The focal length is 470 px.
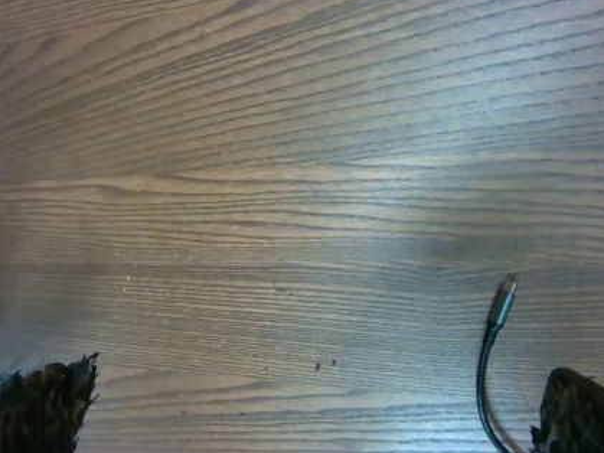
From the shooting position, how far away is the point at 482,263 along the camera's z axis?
0.296m

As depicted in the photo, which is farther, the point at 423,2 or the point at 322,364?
the point at 322,364

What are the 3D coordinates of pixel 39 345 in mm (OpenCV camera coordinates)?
(-244, 111, 443)

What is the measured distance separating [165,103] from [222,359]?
0.673 ft

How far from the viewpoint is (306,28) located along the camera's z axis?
314mm

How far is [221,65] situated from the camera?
34.0cm

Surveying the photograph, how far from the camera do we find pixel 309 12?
1.023 ft

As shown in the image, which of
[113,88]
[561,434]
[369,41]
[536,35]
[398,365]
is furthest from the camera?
[113,88]

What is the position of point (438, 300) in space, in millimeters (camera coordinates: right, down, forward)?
(91, 49, 309)

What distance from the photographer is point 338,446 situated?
350 mm

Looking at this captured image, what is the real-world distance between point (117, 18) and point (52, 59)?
74mm

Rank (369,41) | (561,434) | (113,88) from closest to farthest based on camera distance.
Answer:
(561,434) → (369,41) → (113,88)

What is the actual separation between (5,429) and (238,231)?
0.282 meters

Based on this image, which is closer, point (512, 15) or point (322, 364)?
point (512, 15)

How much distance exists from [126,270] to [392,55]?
0.888 ft

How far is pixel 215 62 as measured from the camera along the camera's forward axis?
0.341 m

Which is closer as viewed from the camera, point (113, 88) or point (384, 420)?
point (384, 420)

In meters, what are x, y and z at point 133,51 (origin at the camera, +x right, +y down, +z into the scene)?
(-0.131, -0.136, 0.364)

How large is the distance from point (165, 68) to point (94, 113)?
0.076 m

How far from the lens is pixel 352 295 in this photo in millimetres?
329

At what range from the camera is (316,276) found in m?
0.337

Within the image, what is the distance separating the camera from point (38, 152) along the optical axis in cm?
41.1

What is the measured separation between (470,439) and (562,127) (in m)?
0.211
